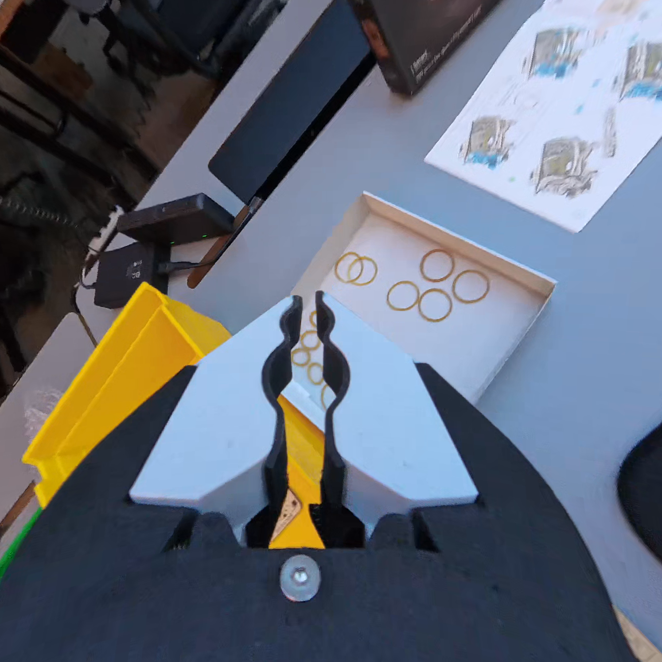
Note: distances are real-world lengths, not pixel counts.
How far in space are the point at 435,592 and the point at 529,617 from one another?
1.2cm

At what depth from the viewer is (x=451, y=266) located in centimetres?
30.5

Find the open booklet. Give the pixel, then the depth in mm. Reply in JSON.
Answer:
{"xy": [585, 88], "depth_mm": 290}

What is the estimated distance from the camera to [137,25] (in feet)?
3.139

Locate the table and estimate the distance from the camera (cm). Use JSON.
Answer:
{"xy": [624, 317], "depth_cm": 25.7}

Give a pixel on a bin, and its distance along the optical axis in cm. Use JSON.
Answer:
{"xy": [125, 368], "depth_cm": 33.1}

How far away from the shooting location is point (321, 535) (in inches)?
11.17

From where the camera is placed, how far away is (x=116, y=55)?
1866 millimetres

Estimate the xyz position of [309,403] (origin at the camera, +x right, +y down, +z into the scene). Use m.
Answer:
(-0.021, 0.066, 0.322)

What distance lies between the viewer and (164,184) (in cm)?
46.7

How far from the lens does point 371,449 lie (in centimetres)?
7.3

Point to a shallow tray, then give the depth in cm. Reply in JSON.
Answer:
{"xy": [531, 278], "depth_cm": 26.2}

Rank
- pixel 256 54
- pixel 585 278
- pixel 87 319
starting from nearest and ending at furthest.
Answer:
1. pixel 585 278
2. pixel 256 54
3. pixel 87 319

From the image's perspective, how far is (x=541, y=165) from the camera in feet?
0.967

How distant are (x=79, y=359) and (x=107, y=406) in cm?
18.5

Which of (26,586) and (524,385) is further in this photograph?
(524,385)

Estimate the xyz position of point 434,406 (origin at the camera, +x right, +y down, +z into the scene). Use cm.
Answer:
(2.3, 1.8, 8.4)

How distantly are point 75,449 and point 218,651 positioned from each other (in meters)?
0.404

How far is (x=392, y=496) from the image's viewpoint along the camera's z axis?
65 mm

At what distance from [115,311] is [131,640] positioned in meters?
0.497

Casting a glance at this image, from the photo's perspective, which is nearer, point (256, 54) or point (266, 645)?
point (266, 645)
